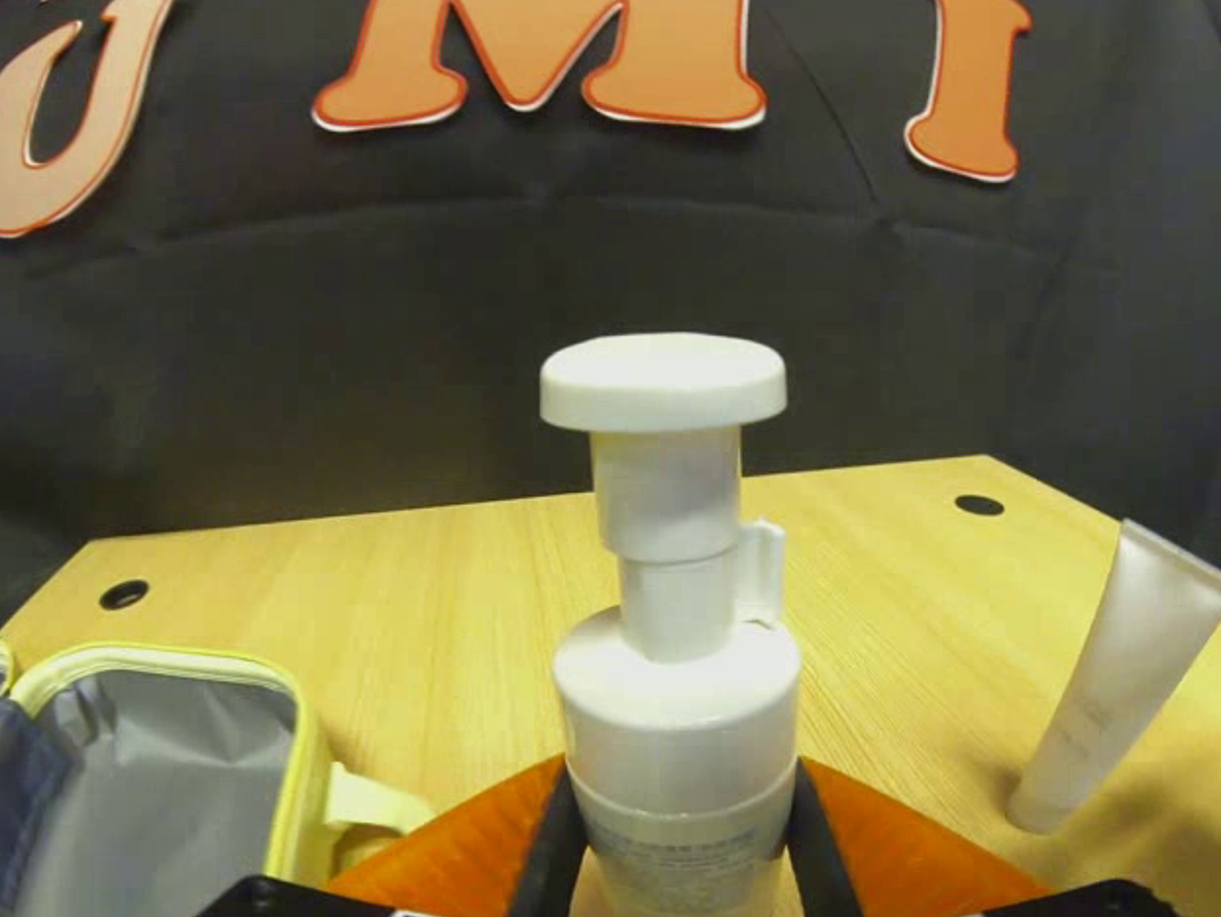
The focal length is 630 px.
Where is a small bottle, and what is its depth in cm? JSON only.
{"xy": [678, 668], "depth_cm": 10.0}
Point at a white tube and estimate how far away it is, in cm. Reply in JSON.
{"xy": [1167, 595], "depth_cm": 18.3}
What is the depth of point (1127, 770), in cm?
27.5
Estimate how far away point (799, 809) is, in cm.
12.0
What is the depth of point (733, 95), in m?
0.447
